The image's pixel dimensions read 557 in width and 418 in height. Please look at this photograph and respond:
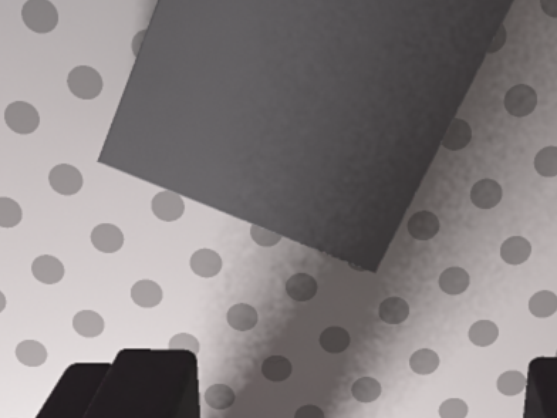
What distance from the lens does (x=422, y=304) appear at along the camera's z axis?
379 mm

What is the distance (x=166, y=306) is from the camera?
38.8 centimetres

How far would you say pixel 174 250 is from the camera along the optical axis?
0.378m

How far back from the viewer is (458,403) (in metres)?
0.398

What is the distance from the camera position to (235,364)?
39.7 cm

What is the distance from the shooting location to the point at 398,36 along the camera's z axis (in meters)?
0.299

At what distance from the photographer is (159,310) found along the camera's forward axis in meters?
0.389

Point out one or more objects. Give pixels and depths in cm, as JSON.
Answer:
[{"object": "box", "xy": [334, 19], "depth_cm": 29.8}]

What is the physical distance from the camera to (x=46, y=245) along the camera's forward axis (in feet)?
1.249
